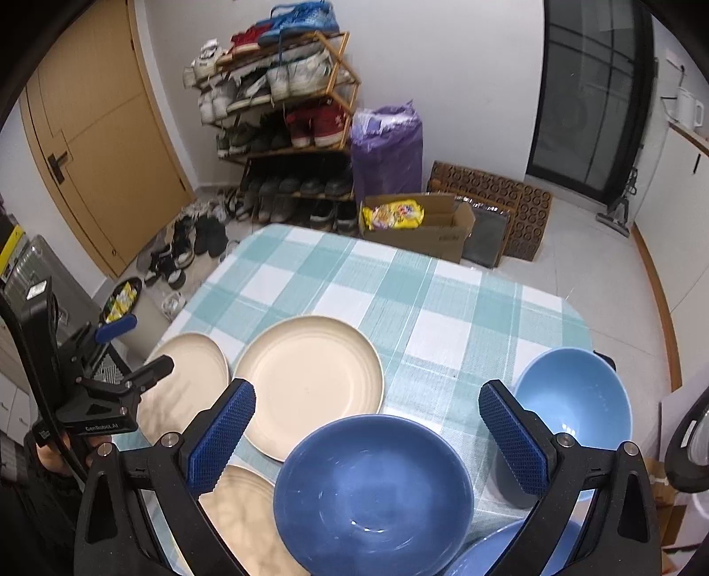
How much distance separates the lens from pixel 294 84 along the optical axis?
0.620m

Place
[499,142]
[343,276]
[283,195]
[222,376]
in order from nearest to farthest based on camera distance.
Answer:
1. [222,376]
2. [343,276]
3. [499,142]
4. [283,195]

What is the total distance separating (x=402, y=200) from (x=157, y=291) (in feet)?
4.229

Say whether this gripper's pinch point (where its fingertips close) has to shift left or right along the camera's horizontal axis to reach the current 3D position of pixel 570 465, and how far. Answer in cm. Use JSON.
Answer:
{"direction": "right", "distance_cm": 5.7}

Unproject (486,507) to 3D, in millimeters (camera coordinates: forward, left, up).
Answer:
(222, -133, -225)

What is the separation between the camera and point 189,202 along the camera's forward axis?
5.489ft

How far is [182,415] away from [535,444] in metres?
0.428

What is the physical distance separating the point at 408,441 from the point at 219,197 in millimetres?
1655

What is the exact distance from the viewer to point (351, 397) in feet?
1.047

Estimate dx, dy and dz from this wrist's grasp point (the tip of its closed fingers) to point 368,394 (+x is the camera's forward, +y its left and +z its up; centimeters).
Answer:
(18.4, 0.0, -6.7)

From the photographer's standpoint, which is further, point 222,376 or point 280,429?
point 222,376

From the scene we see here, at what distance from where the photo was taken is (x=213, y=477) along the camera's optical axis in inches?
2.58

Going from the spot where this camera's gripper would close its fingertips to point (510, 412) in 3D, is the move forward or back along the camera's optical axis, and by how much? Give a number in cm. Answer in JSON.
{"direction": "back", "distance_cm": 4.8}

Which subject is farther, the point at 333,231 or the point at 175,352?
the point at 333,231

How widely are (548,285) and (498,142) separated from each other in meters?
0.599

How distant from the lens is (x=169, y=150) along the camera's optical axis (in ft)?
4.304

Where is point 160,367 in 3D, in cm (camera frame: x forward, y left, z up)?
(17.5, 17.3, -5.1)

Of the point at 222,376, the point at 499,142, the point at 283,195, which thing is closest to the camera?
the point at 222,376

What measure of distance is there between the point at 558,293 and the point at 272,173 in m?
1.357

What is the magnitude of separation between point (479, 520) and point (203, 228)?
1591mm

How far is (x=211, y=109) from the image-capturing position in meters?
0.748

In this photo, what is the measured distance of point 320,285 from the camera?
1.436ft

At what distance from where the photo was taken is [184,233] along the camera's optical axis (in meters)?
1.251

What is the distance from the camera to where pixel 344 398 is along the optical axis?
321mm

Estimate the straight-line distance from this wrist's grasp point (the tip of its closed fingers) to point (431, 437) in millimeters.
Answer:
121

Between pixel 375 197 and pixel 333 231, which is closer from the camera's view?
pixel 375 197

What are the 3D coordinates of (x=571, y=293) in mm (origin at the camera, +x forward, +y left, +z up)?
(906, -854, 58)
